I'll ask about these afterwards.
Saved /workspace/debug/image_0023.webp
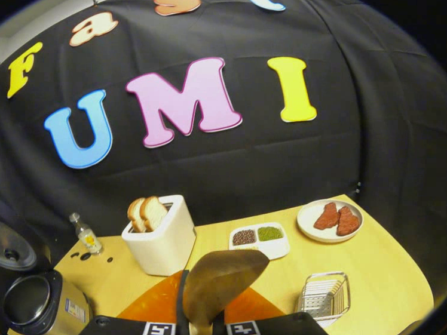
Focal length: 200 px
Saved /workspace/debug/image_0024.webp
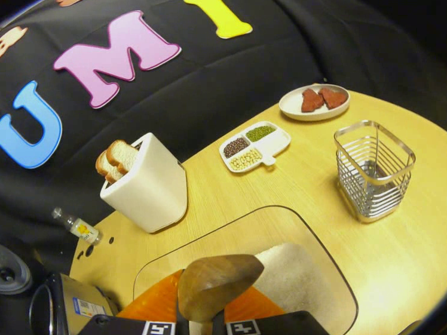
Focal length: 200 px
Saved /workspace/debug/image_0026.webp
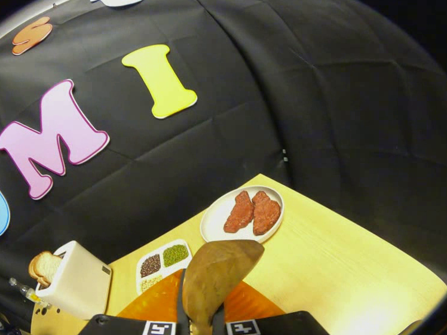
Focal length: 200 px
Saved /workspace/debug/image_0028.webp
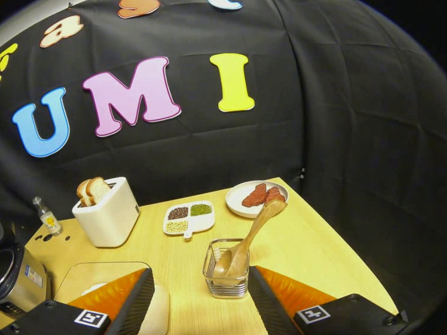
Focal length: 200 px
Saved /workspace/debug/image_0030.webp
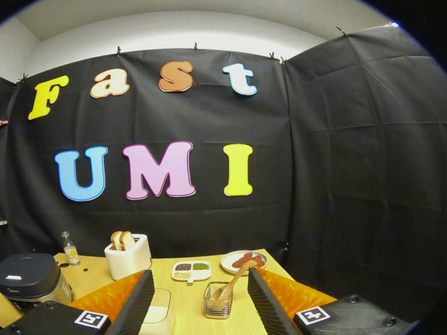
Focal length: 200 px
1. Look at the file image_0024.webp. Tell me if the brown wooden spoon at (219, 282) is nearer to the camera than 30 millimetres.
no
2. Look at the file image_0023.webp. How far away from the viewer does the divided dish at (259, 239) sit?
489 millimetres
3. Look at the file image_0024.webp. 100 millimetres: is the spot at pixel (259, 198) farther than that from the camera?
yes
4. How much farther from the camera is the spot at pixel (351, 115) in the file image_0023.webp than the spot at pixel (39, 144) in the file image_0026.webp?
330 millimetres
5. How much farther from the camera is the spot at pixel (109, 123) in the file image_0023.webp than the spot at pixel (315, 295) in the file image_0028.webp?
523 millimetres
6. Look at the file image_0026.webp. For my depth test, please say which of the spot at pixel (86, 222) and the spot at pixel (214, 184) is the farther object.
the spot at pixel (214, 184)
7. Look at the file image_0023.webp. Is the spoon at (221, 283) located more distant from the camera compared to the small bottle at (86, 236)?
no
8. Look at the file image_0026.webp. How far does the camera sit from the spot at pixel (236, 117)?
696 millimetres
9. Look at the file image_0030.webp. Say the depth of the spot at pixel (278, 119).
1178 millimetres
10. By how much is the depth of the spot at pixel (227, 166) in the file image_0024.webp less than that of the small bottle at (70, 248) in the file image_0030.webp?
128 millimetres
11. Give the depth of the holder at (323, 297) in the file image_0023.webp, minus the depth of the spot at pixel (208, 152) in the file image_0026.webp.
-418 millimetres
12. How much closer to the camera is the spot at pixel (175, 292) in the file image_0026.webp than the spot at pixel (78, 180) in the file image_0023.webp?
548 millimetres
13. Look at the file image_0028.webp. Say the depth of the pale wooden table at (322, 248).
359 millimetres
